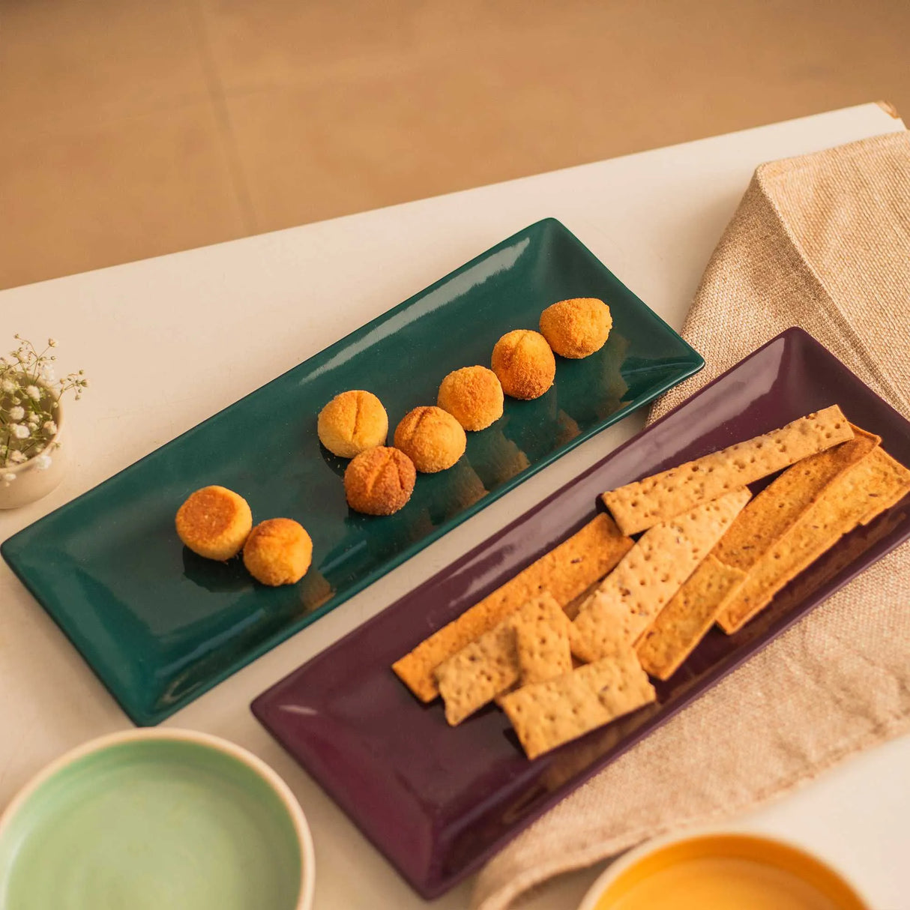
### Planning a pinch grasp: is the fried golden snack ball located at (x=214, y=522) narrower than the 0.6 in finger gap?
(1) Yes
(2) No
2

